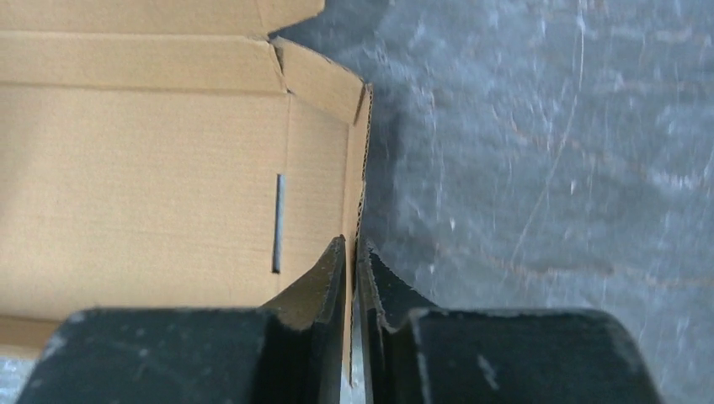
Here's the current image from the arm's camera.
What's the forward offset of the brown corrugated-cardboard box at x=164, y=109 from the fingertips along the tool axis? Report lengths in millimeters. Leave out the unit.
Answer: 73
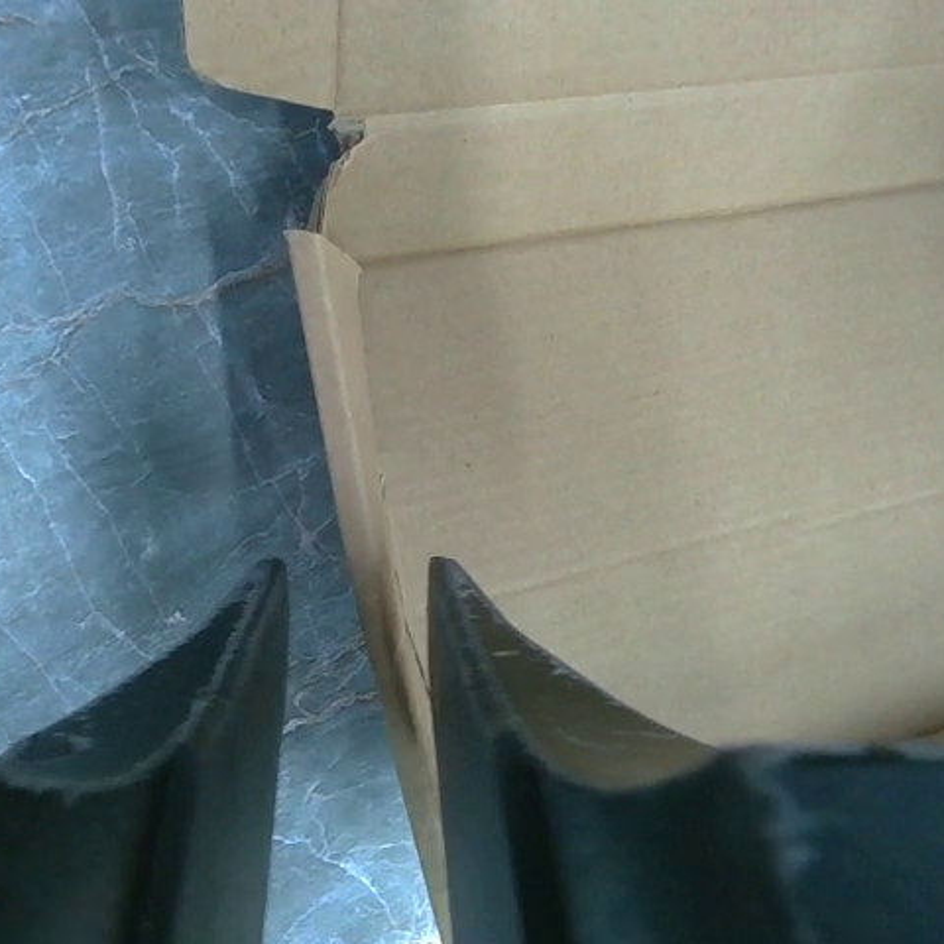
What's the forward offset of the brown corrugated-cardboard box at x=738, y=378 from the fingertips along the tool axis? Report lengths in millimeters. Leave out the unit.
Answer: 56
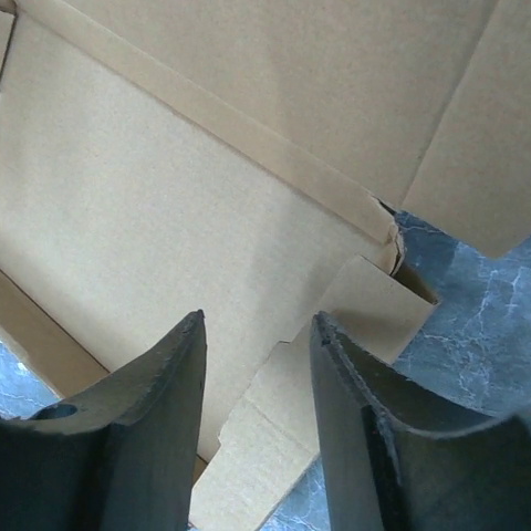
What's the forward offset of the brown corrugated-cardboard box at x=168, y=168 from the fingertips along the tool axis? Report lengths in millimeters. Leave out the unit.
Answer: 74
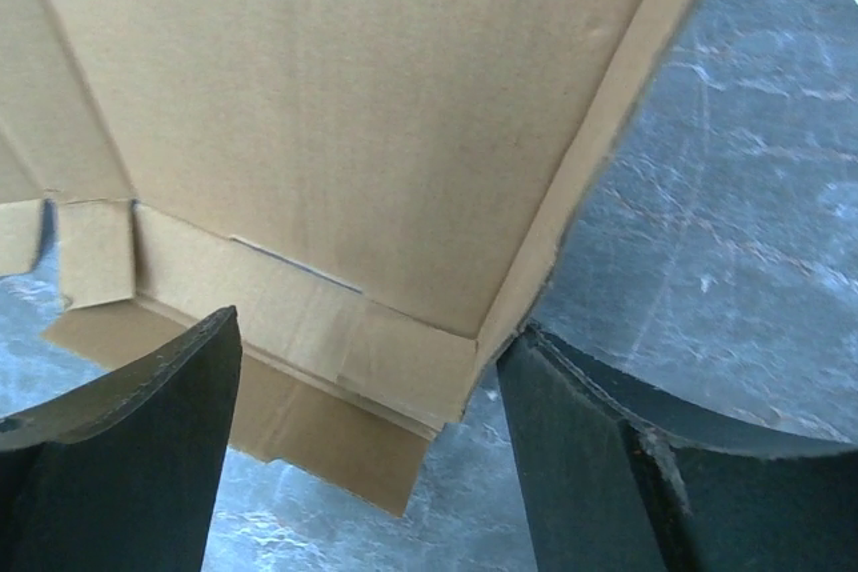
What's the forward offset of the brown corrugated-cardboard box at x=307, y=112 from the fingertips along the tool axis? Report lengths in millimeters. Leave out the unit.
Answer: 22
